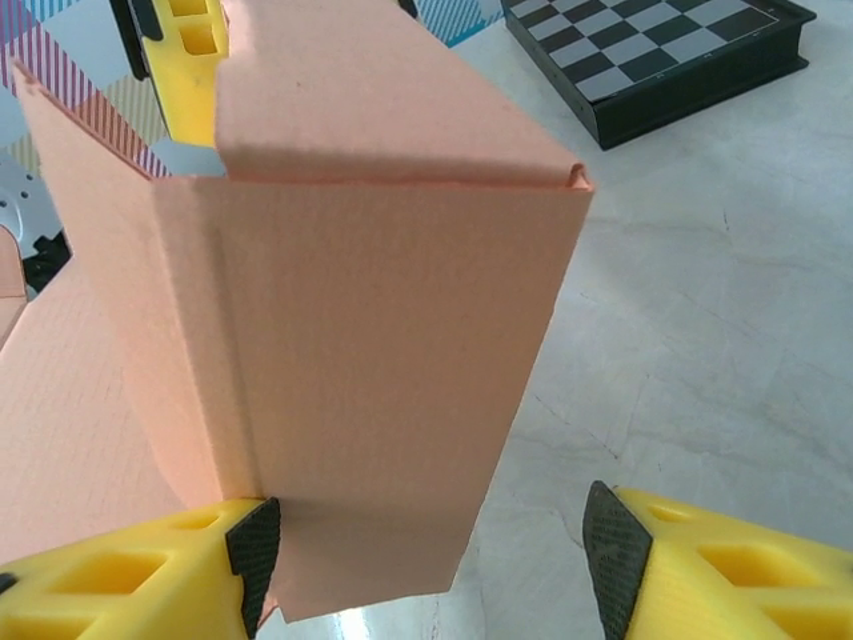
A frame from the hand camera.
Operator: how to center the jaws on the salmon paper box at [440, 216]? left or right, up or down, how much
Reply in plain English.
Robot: The gripper is lined up with the salmon paper box at [440, 216] once it moves 1mm right and 56mm up.
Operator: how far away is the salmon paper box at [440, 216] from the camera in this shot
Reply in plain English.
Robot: From where the picture was taken, the salmon paper box at [440, 216] is about 63mm away.
